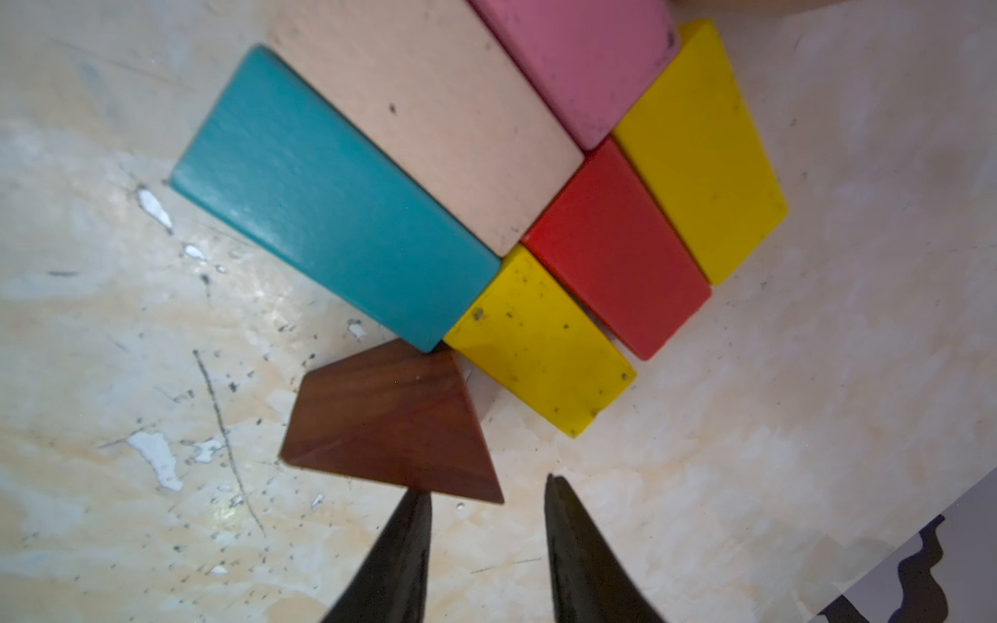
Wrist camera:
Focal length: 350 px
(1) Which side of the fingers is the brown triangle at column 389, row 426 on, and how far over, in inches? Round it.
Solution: Roughly 1 in to the left.
